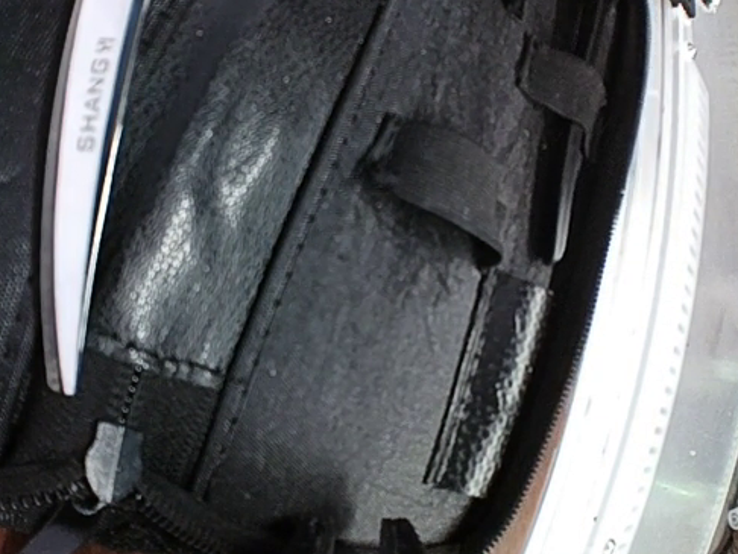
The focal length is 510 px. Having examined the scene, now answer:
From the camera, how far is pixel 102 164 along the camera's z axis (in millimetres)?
62

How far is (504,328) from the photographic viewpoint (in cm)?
12.1

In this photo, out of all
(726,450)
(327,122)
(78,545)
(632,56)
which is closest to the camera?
(78,545)

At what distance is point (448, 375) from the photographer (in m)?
0.116

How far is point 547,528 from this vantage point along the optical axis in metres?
0.172

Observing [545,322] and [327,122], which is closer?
[327,122]

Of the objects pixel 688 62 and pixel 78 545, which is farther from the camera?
pixel 688 62

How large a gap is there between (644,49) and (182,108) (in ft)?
0.530

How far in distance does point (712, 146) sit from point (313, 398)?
0.335 m

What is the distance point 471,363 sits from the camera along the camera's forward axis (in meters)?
0.120

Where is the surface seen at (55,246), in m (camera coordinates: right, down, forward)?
(-0.042, -0.004, 0.059)

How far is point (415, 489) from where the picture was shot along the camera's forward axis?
0.113 m

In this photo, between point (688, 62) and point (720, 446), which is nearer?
point (688, 62)

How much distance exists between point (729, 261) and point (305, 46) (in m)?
0.389

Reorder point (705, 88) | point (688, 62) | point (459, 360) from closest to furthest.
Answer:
point (459, 360)
point (688, 62)
point (705, 88)

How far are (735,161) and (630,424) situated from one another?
0.285 meters

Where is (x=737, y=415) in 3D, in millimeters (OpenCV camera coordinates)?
(402, 150, 446)

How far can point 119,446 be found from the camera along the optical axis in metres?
0.065

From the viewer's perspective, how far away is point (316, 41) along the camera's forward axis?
0.086 meters

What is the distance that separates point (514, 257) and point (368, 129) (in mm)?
55

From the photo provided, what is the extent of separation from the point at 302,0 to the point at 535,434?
0.122 m

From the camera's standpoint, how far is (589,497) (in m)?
0.193

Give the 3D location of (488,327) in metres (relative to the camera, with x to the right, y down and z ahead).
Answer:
(0.029, 0.012, 0.121)
